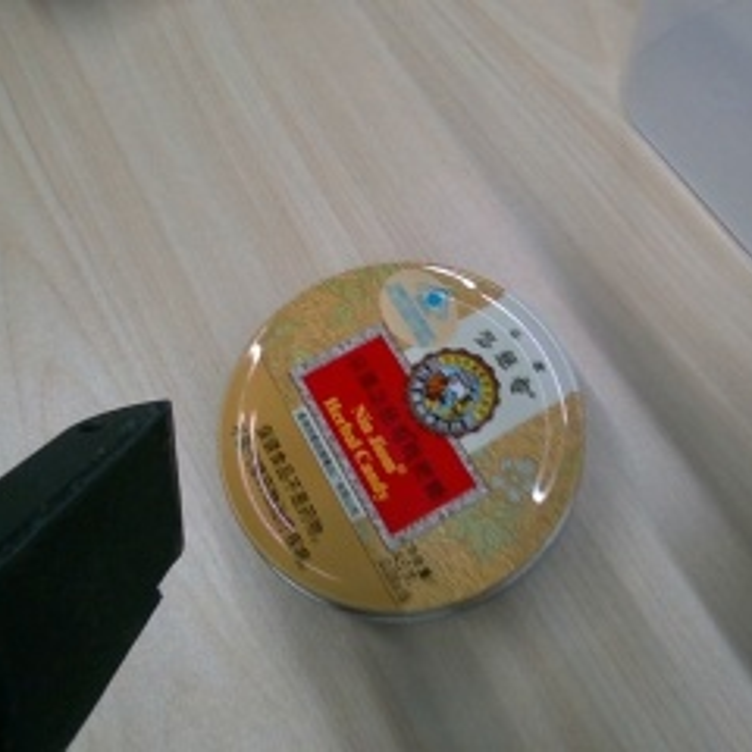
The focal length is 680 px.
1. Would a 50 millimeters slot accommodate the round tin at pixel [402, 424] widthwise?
no
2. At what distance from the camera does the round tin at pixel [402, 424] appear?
0.130 meters.
